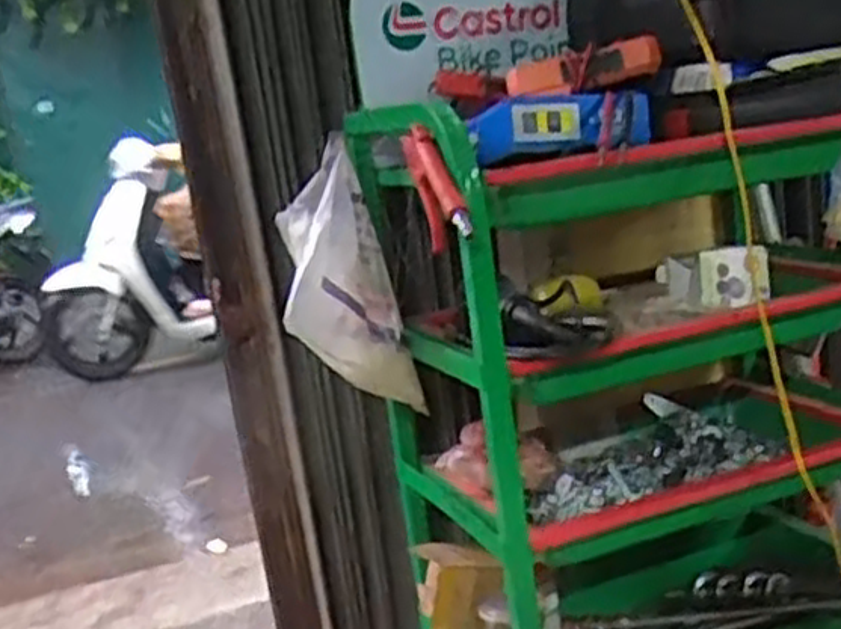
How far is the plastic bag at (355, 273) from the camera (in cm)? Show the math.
Edge pixels: (331, 132), (418, 413)
True span ≈ 35.3 cm
Apparent span = sqrt((418 - 331)^2 + (413 - 132)^2) = 294 px
Focal length ≈ 1040 px
Distance = focal length * true span / apparent span = 1040 * 35.3 / 294 = 124.9 cm
